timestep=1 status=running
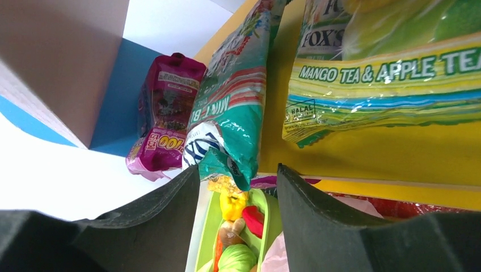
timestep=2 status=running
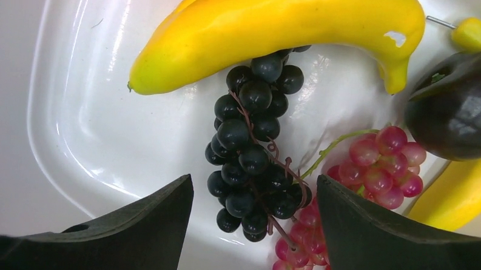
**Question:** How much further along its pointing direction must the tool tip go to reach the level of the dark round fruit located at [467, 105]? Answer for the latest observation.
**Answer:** 23 mm

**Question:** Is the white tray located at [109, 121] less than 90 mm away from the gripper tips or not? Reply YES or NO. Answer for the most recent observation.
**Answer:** NO

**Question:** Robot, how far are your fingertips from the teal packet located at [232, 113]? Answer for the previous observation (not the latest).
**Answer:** 35 mm

